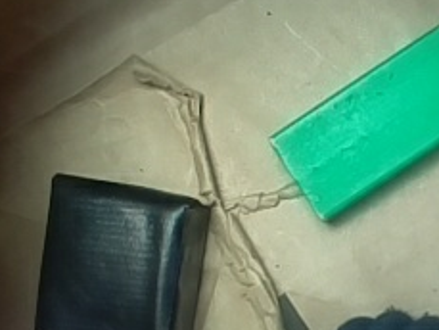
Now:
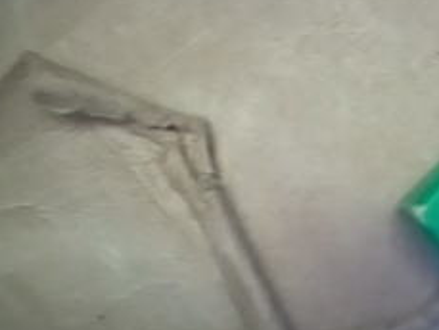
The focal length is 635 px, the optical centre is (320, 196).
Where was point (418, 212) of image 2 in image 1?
[272, 141]
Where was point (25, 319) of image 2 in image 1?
[111, 164]
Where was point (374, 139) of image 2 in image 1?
[271, 115]
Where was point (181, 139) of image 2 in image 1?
[189, 100]
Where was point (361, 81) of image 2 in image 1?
[271, 90]
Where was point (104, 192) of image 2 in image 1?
[154, 118]
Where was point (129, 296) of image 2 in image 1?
[156, 162]
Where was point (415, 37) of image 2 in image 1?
[298, 74]
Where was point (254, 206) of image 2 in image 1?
[215, 134]
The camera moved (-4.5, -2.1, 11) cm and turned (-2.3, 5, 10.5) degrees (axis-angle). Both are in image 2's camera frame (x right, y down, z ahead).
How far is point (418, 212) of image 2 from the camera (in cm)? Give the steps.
Same point in image 1: (272, 141)
Lens distortion: small
Corrected for the turn = (272, 141) rotated by (2.3, -5, -10.5) degrees = (204, 130)
Shift in x = 204 − 418 = -214 px
Pixels from centre = 204 − 320 = -116 px
Depth = (focal length × move right − pixels from centre × move ahead) / shift = (635 × (-4.5) − (-116) × 11) / (-214) = (-2857.5 − (-1276)) / (-214) = -1581.5 / (-214) = 7.4 cm
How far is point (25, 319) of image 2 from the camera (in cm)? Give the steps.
Same point in image 1: (111, 164)
Lens distortion: too large to triangulate
Estimated depth ≈ 8.5 cm
